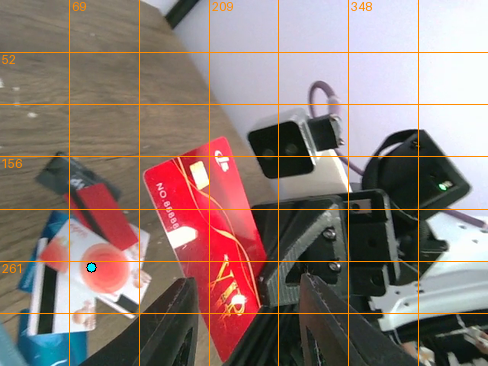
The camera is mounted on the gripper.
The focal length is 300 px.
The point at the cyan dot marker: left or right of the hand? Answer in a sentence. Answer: Relative to the end effector, the point at the cyan dot marker falls on the left.
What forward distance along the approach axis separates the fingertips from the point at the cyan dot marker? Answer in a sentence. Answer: Measured along the approach axis, the fingertips are short of the point at the cyan dot marker by 167 millimetres.
